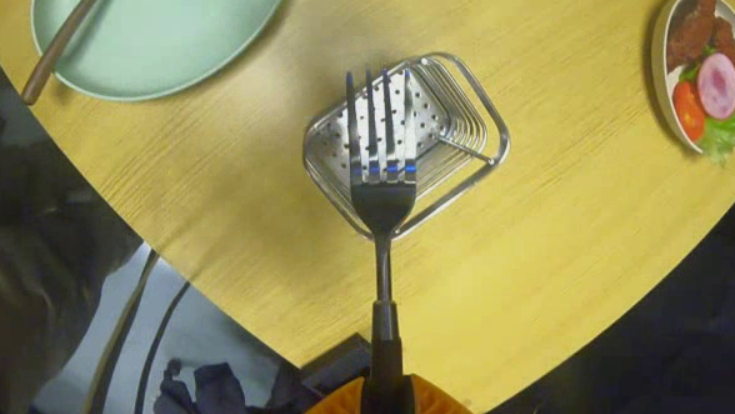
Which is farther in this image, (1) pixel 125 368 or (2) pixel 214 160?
(1) pixel 125 368

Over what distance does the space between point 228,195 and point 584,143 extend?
0.978ft

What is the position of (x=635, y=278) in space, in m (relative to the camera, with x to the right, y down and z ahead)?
(0.295, 0.088, 0.378)

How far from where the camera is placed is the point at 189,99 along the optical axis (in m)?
0.27

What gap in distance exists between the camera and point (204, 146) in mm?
283

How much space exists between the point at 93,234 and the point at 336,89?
0.42 metres

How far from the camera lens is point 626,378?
514 millimetres

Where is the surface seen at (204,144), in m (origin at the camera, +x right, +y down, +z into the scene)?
(-0.120, -0.053, 0.283)

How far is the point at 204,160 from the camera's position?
287 millimetres

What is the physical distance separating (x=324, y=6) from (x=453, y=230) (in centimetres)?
22.3

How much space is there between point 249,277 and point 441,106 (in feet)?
0.71

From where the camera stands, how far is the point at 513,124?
11.96 inches

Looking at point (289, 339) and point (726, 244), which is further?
point (726, 244)

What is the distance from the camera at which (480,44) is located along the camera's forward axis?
0.915 ft

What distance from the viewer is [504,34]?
27.7 centimetres

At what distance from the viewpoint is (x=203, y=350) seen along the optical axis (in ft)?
3.71

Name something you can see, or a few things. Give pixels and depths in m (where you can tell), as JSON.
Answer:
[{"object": "holder", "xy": [456, 130], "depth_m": 0.295}, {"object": "fork", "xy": [381, 156]}]

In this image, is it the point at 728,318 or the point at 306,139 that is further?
the point at 728,318
